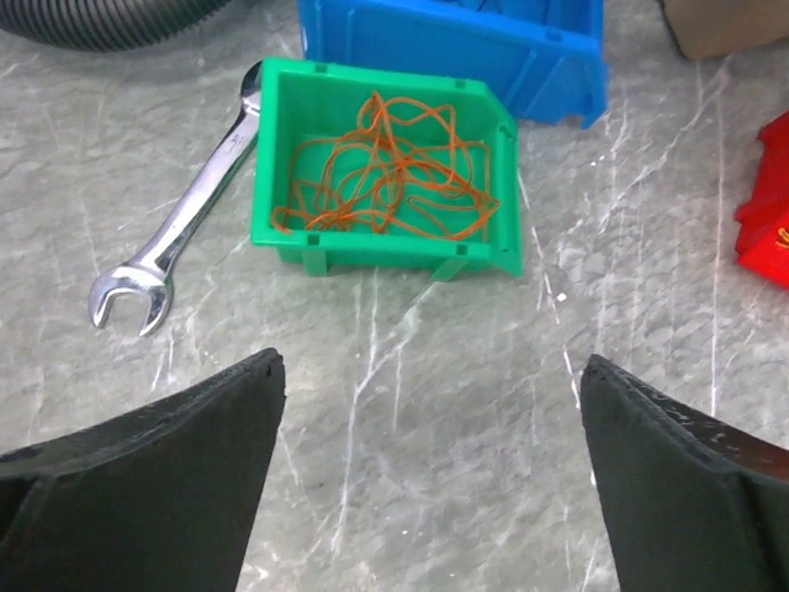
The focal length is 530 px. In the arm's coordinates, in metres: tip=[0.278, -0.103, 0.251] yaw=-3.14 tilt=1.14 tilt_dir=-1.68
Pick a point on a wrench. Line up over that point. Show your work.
Wrench: at (142, 276)
Spot straight below the gripper: (369, 402)
Offset right in the picture ≈ -0.155 m
Offset up in the picture ≈ 0.078 m
Picture right, in the arm's axes = (cos(yaw), sin(yaw)) = (cos(-3.14), sin(-3.14)) = (-1.000, -0.002)
Picture up, in the arm's axes = (-sin(yaw), cos(yaw)) = (0.002, -1.000)
Move = offset right · picture right + offset up · picture up = -0.155 · (-1.000, -0.002) + 0.078 · (0.002, -1.000) = (0.155, -0.078) m
New position = tip + move = (0.278, -0.103) + (0.155, -0.078) = (0.433, -0.181) m
Length of the move = √(0.155² + (-0.078)²) = 0.174 m
Lined up before the move (within 0.02 m)? 0.174 ≥ 0.02, so no
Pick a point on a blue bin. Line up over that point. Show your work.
Blue bin: at (515, 43)
Spot straight below the gripper: (369, 402)
Offset right in the picture ≈ 0.073 m
Offset up in the picture ≈ 0.220 m
Picture right, in the arm's axes = (cos(yaw), sin(yaw)) = (cos(-3.14), sin(-3.14)) = (-1.000, -0.002)
Picture up, in the arm's axes = (-sin(yaw), cos(yaw)) = (0.002, -1.000)
Move = offset right · picture right + offset up · picture up = 0.073 · (-1.000, -0.002) + 0.220 · (0.002, -1.000) = (-0.073, -0.220) m
New position = tip + move = (0.278, -0.103) + (-0.073, -0.220) = (0.205, -0.323) m
Length of the move = √((-0.073)² + (-0.220)²) = 0.232 m
Lined up before the move (within 0.02 m)? 0.232 ≥ 0.02, so no
